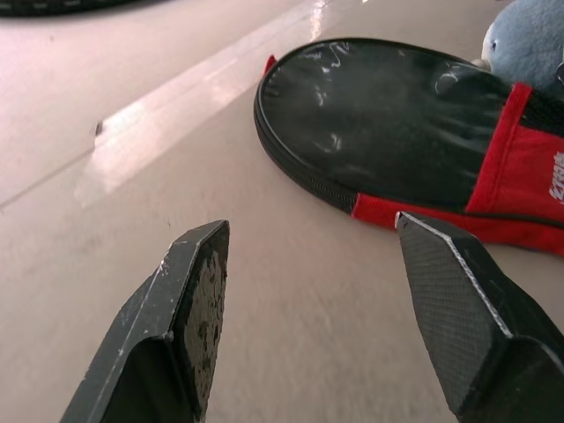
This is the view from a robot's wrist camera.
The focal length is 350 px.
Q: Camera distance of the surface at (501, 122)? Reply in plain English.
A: Roughly 20.2 centimeters from the viewpoint.
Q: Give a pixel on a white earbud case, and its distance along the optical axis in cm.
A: The camera can't see the white earbud case from here.
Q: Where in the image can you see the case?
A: (380, 114)
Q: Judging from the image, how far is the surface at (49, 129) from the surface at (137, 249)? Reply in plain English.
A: It's about 10.8 centimeters.
